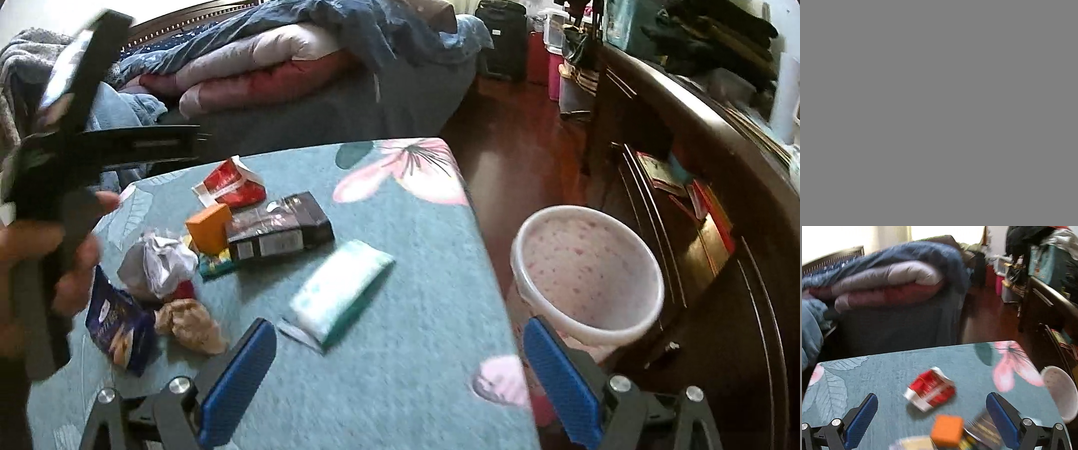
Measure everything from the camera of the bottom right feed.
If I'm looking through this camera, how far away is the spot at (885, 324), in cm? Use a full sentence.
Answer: Measured from the camera, the spot at (885, 324) is 53.3 cm away.
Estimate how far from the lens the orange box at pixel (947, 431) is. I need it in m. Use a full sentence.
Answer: The camera sees the orange box at pixel (947, 431) at a depth of 0.132 m.
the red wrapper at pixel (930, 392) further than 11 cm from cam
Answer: yes
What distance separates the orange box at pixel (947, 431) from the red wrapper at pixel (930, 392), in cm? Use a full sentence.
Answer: Measured point to point, the orange box at pixel (947, 431) and the red wrapper at pixel (930, 392) are 6.9 cm apart.
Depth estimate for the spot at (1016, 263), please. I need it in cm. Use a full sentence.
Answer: The spot at (1016, 263) has a depth from the camera of 135.4 cm.
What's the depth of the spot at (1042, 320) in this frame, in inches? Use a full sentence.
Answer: Seen from the camera, the spot at (1042, 320) lies at a depth of 31.4 in.
